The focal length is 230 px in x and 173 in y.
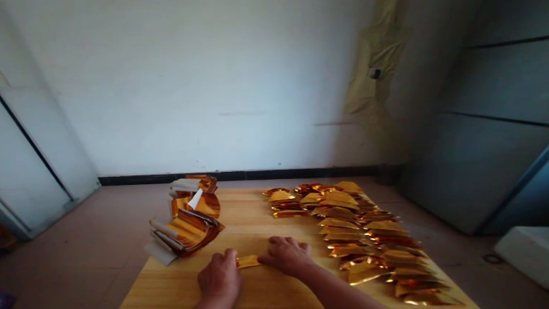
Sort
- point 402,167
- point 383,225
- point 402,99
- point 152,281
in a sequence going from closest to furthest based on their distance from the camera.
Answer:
point 152,281
point 383,225
point 402,99
point 402,167

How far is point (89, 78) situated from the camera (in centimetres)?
146.7

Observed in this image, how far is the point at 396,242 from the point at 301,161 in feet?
4.756

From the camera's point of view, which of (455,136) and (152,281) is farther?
(455,136)

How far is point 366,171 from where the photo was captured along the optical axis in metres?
2.141

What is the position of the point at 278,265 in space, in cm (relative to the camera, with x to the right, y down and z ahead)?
(0.9, 27.0, 38.7)

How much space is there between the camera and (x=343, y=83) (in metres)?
1.726

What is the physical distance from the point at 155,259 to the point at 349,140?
177.5 cm

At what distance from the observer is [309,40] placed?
1.652 m

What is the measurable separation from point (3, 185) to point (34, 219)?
1.072ft

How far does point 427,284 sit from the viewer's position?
41.9 centimetres

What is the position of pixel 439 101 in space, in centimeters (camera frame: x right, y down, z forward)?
(84.3, -34.8, 148.0)

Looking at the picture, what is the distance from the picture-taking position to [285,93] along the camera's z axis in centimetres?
174.7

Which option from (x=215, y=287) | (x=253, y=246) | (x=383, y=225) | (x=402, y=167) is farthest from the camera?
(x=402, y=167)

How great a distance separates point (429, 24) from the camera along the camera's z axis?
153.6 centimetres

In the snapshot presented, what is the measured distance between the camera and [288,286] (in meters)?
0.392

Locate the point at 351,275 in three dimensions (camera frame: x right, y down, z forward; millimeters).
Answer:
(148, 310, 429)

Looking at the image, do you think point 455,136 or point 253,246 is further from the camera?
point 455,136

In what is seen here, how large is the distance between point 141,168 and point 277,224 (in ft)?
5.465

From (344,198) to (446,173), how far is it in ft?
3.543

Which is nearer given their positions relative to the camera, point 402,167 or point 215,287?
point 215,287

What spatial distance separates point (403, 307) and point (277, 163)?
1635 millimetres

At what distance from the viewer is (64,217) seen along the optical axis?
1.340 metres
